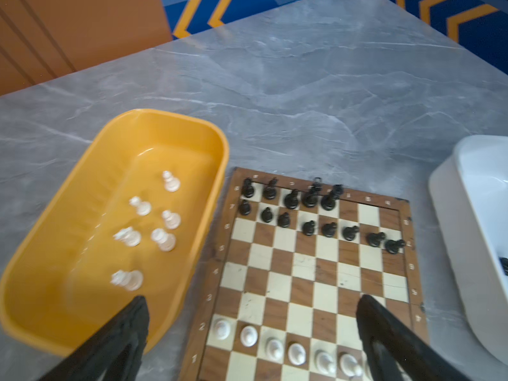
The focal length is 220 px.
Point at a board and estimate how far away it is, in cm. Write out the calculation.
Pixel: (285, 282)
Endpoints: (206, 273), (424, 314)
Size in the image = √((424 - 206)² + (314 - 273)²) = 222 px
True size ≈ 23.9 cm
Distance from the camera = focal length × true size / size in the image = 220 × 23.9 / 222 = 23.7 cm
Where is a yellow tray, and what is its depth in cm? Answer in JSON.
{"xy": [59, 298], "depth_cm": 23.4}
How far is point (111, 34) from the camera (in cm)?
41.7
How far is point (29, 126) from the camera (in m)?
0.354
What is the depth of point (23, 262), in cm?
20.5
